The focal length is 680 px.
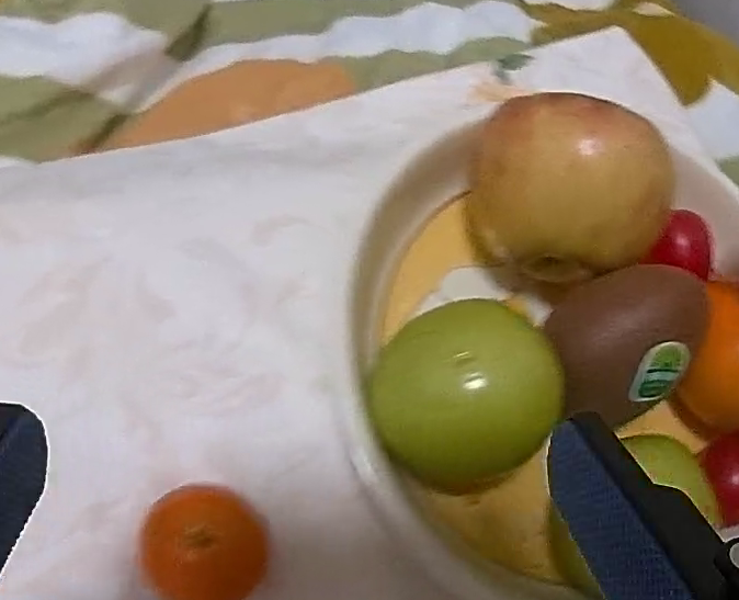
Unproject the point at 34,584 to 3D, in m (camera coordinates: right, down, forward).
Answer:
(-0.099, 0.090, 0.176)

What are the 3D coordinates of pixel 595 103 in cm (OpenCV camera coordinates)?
(7.3, -6.0, 20.1)

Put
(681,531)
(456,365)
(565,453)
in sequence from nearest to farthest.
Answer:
(681,531) < (565,453) < (456,365)

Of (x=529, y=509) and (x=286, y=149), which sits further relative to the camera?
(x=286, y=149)

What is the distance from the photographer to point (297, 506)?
8.07 inches

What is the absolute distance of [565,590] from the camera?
0.648 ft

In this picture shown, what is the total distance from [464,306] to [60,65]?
35.7 centimetres

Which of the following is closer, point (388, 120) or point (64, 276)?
point (64, 276)

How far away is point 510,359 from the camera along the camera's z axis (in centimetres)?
17.8

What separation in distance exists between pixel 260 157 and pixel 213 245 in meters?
0.050

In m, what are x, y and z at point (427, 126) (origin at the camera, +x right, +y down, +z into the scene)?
(0.026, -0.076, 0.292)

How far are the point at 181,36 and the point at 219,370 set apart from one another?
36.8cm

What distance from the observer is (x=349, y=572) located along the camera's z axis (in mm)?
199

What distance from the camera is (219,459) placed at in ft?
0.675

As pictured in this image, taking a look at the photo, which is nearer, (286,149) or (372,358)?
(372,358)

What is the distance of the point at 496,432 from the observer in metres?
0.176

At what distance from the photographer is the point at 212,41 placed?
0.520 metres

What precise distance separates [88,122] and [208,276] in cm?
26.0

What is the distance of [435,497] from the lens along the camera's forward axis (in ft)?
0.677

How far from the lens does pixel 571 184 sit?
192 mm

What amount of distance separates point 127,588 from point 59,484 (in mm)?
39

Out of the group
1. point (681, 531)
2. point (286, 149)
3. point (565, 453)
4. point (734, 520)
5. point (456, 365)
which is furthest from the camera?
point (286, 149)

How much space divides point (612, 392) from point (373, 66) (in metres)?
0.351
